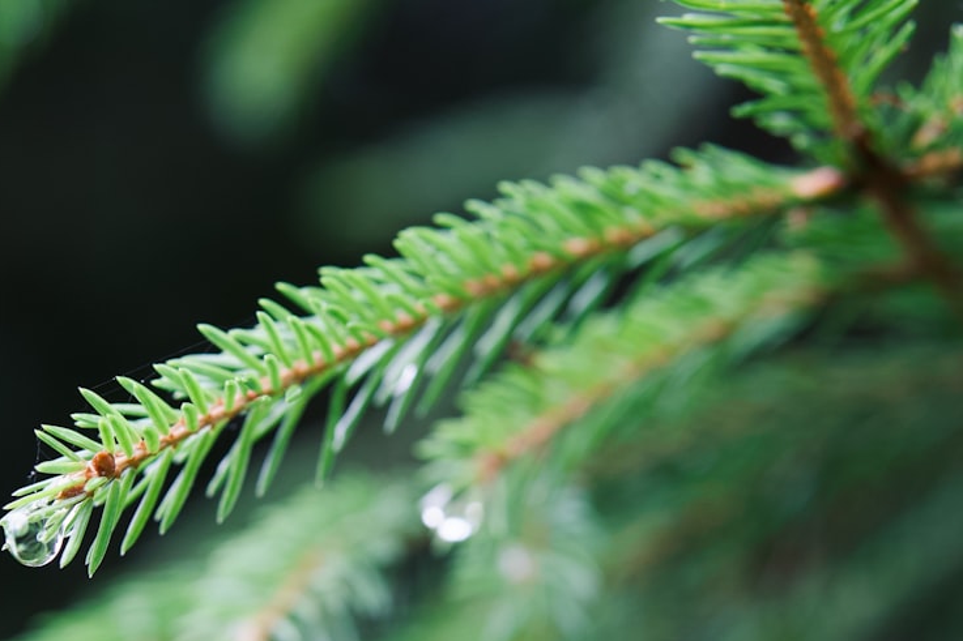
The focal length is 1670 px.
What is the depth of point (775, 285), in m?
0.187
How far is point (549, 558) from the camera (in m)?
0.202
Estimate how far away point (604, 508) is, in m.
0.216
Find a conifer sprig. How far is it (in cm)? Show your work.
Position in the image: (380, 337)
Edges: (1, 520), (838, 174)
Apparent span = √((838 − 1)² + (520 − 174)²) = 906 px
Physical span ≈ 9.0 cm
Distance from the camera = focal length × physical span / apparent span = 1670 × 9.0 / 906 = 16.6 cm
